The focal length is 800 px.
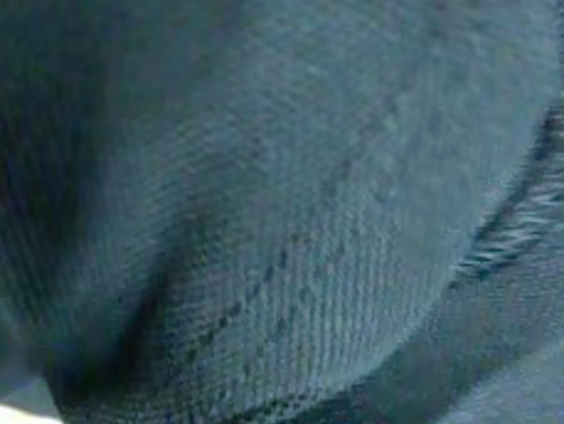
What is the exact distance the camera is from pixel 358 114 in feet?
0.258

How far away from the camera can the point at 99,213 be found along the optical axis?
0.074 meters

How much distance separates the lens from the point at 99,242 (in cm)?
7.6

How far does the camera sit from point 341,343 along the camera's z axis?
87 mm

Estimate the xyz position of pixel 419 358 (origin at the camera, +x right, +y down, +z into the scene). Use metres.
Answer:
(0.016, 0.017, 0.105)

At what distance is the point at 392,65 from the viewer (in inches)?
3.11

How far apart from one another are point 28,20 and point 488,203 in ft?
0.172

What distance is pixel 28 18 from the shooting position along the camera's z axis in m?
0.067

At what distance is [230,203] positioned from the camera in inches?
3.06

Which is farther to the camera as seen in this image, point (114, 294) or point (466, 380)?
point (466, 380)

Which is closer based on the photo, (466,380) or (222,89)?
(222,89)

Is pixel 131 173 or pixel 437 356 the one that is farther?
pixel 437 356

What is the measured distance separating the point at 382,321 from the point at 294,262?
0.013m

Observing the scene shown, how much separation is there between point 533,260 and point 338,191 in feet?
0.105

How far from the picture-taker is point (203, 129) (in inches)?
2.90

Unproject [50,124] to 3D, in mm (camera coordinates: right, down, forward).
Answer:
(-21, -8, 71)

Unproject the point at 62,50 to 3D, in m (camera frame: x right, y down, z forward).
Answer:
(-0.019, -0.014, 0.069)

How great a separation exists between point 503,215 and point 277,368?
0.032 meters

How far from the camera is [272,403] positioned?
8.8cm

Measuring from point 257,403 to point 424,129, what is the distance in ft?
0.106
